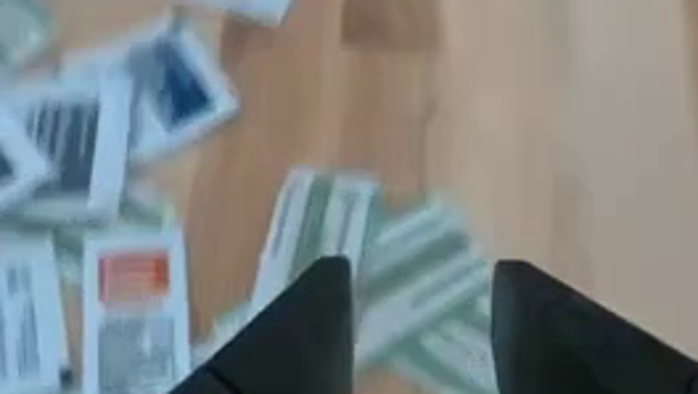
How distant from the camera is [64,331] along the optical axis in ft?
0.85

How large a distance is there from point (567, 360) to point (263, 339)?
0.03 meters

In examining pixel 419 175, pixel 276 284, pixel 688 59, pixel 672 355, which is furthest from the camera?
pixel 688 59

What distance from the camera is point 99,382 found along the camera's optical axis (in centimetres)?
25.4

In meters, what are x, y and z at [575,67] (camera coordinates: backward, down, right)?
(-0.315, -0.048, 0.083)

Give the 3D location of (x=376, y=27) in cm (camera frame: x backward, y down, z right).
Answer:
(-31.9, -6.4, 1.0)

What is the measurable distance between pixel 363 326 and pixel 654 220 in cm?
10.5

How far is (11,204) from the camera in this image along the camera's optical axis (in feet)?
0.89

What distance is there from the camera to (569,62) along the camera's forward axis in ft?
1.04

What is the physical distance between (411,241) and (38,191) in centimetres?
12.1

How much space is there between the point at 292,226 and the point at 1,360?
0.316 ft

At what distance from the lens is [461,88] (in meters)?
0.31

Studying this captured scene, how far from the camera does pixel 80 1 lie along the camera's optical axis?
0.32m

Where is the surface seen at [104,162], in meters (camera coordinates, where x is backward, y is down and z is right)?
(-0.282, -0.012, -0.081)

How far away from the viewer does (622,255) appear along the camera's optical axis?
281 mm

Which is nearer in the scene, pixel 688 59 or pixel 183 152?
pixel 183 152

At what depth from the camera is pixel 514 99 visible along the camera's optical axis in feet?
1.01

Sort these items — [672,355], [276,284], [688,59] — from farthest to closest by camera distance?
1. [688,59]
2. [276,284]
3. [672,355]

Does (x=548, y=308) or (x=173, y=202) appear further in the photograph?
(x=173, y=202)

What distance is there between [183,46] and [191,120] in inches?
1.26

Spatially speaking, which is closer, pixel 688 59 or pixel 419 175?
pixel 419 175

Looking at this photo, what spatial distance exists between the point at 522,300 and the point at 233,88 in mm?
224

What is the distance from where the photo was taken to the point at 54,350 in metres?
0.26
